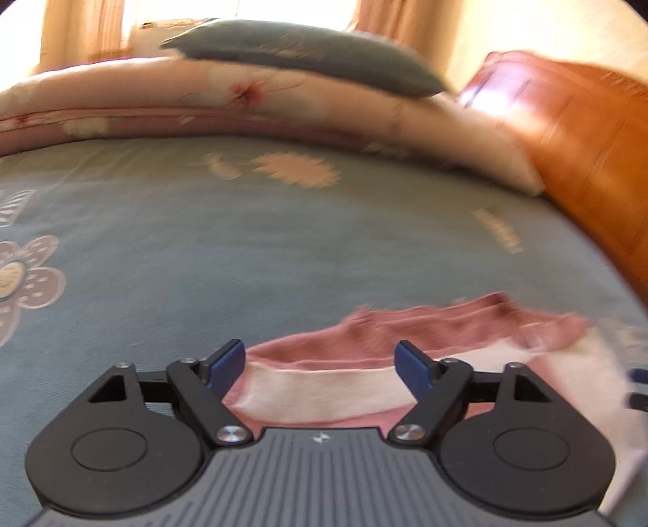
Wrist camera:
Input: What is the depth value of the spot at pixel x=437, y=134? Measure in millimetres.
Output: 628 millimetres
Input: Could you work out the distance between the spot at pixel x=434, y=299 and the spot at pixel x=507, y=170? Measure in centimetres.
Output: 67.1 centimetres
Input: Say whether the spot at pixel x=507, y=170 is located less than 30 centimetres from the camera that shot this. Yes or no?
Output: no
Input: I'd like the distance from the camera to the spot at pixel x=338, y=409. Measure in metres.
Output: 0.181 metres
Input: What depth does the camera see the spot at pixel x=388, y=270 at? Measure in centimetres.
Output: 32.4 centimetres
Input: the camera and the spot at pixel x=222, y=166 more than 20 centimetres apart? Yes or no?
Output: yes
